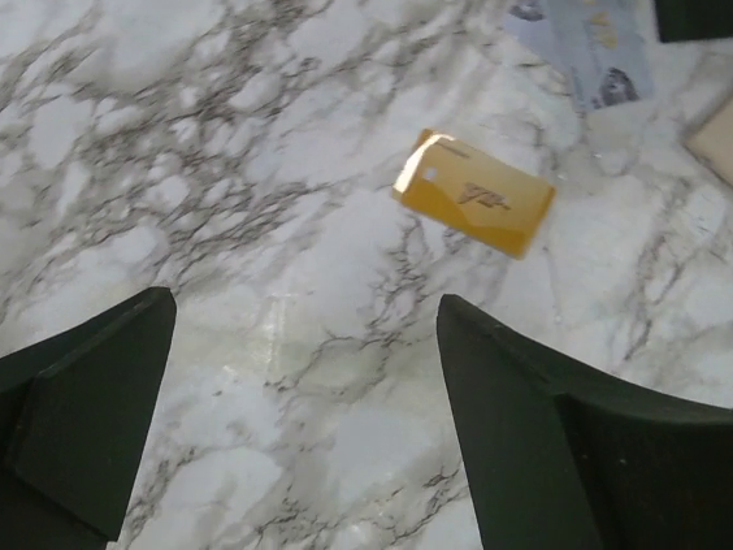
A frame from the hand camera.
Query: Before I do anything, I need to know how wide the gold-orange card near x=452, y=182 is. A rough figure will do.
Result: I'd put it at 5 centimetres.
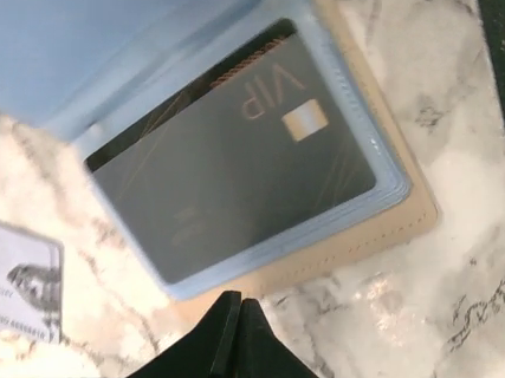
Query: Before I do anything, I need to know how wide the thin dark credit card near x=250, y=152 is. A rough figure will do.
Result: I'd put it at 5 centimetres.
